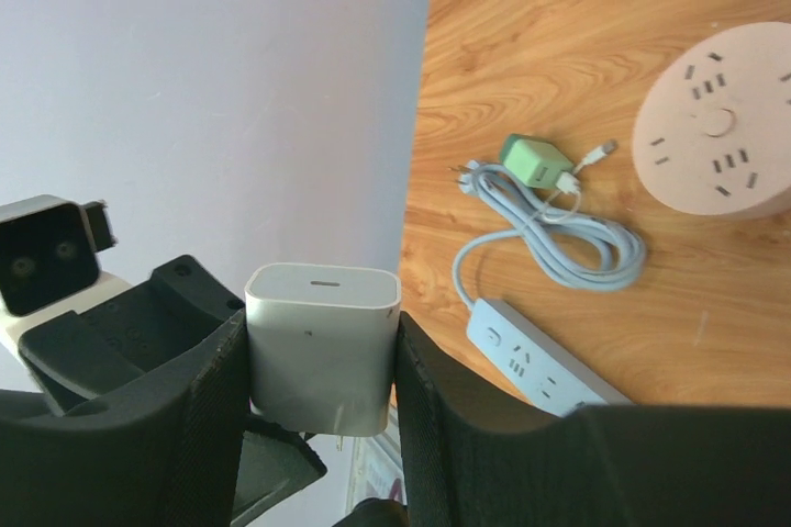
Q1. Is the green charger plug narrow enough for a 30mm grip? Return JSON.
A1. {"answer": false}

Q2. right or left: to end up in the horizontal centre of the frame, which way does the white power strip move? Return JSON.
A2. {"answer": "left"}

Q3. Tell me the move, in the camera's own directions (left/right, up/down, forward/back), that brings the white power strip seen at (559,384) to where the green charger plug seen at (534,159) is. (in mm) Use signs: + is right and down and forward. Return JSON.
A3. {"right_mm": -11, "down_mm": -169, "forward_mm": 19}

